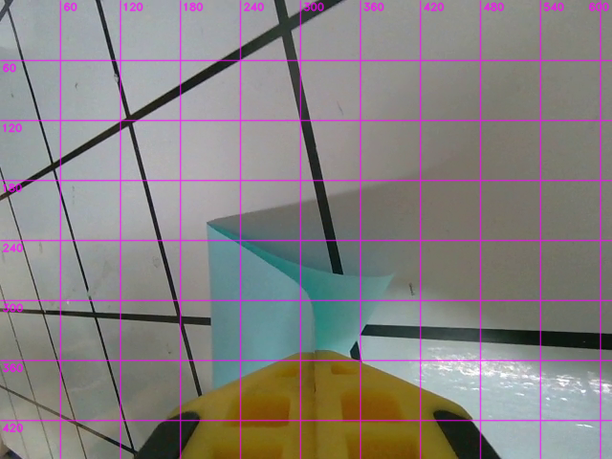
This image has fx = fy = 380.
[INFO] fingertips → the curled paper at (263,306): 2 in
